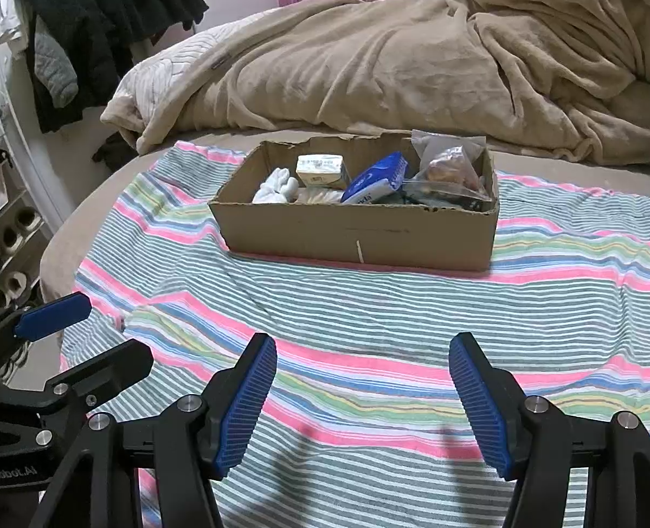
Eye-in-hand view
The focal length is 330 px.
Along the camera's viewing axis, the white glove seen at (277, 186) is 34.1 cm out.
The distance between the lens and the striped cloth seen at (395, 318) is 24.3 cm.
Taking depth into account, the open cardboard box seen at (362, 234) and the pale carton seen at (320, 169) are 8.9 cm apart.
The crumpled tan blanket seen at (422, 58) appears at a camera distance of 44.0 cm.
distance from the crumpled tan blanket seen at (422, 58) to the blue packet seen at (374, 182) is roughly 32.9 cm
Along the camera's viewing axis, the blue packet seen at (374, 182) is 26.8 cm out.
